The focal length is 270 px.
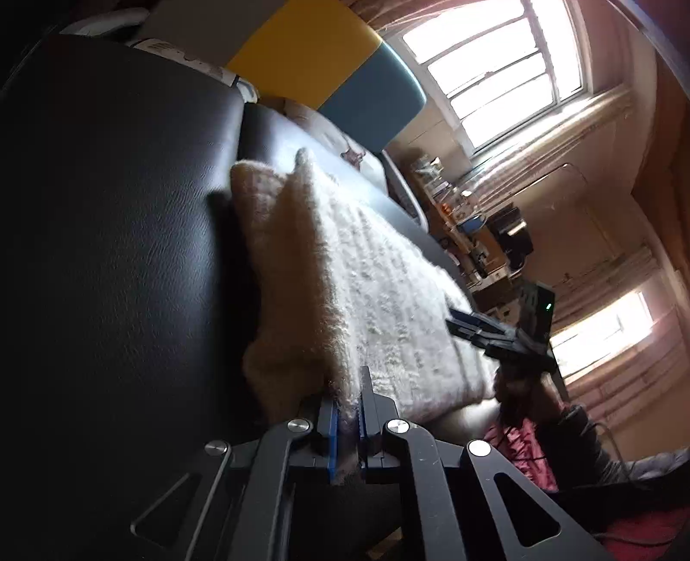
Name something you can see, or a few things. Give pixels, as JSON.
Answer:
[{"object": "cluttered shelf", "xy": [465, 225]}]

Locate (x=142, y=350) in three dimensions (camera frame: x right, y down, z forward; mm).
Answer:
(-94, 23, 95)

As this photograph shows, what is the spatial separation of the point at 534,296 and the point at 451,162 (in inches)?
64.06

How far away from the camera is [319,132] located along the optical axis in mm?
709

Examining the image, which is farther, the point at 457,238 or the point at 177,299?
the point at 457,238

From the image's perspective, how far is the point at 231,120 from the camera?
0.802 feet

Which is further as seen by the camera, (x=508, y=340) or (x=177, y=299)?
(x=508, y=340)

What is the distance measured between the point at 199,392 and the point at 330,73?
1.003 metres

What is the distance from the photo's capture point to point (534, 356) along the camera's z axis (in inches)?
10.32

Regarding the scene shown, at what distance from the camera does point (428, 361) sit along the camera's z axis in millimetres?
209

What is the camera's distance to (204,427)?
0.101 meters

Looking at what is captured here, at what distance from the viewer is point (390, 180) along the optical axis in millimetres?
1000

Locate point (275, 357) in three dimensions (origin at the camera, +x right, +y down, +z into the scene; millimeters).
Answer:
(-31, 26, 116)

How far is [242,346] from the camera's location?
141 mm

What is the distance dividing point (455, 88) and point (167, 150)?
1.618 metres

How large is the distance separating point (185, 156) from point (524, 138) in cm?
204.5

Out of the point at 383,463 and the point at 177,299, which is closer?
the point at 383,463

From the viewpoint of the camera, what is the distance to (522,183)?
1486 mm
